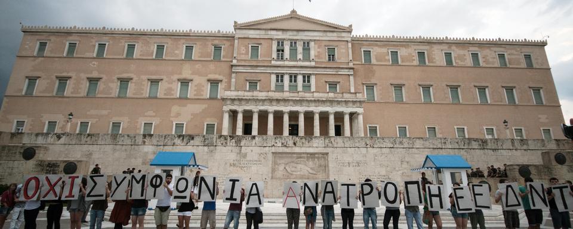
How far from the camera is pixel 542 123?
33.4 m

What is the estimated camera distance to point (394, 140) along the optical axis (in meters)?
19.6

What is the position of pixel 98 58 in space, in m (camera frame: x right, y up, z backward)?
(-20.98, 6.22, -34.09)

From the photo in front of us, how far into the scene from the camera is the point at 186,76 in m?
33.9

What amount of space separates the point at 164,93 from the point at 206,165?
17.6m

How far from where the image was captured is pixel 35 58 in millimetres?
33625

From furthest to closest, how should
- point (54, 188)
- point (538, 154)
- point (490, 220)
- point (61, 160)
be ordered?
point (538, 154) → point (61, 160) → point (490, 220) → point (54, 188)

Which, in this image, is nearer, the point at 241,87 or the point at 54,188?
the point at 54,188

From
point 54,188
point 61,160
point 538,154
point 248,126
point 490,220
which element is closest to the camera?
point 54,188

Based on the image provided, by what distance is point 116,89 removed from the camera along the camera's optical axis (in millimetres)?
32875

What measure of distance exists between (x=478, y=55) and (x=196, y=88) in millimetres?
32932

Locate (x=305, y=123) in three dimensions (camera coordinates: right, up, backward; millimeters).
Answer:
(2024, -965, -31922)

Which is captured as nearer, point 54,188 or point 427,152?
point 54,188

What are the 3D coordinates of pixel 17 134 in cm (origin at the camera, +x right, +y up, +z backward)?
(-1706, -127, -1938)

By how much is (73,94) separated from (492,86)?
1813 inches

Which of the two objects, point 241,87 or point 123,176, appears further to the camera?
point 241,87

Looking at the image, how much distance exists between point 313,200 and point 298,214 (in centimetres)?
61

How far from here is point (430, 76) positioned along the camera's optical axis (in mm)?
35031

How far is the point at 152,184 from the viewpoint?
8.15 metres

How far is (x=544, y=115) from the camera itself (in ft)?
110

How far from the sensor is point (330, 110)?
29781mm

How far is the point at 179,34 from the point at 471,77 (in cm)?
3390

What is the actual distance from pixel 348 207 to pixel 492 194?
39.5ft
